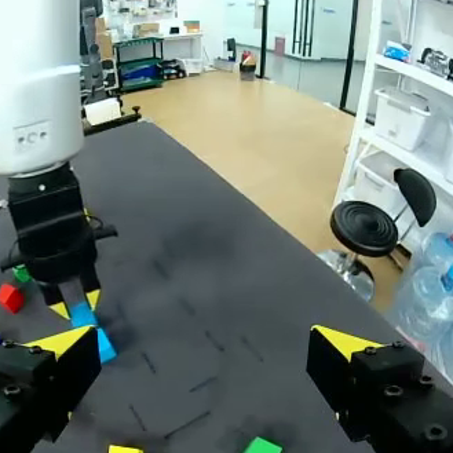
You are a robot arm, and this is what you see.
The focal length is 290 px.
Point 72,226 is 18 cm above the table.
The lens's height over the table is 34 cm.
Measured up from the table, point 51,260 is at 18 cm.
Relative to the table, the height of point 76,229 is 18 cm.
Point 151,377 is 0 cm above the table.
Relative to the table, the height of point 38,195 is 21 cm.
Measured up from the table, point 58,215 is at 19 cm.
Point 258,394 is 0 cm above the table.
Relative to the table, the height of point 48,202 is 20 cm.
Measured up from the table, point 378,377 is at 27 cm.
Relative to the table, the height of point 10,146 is 26 cm.
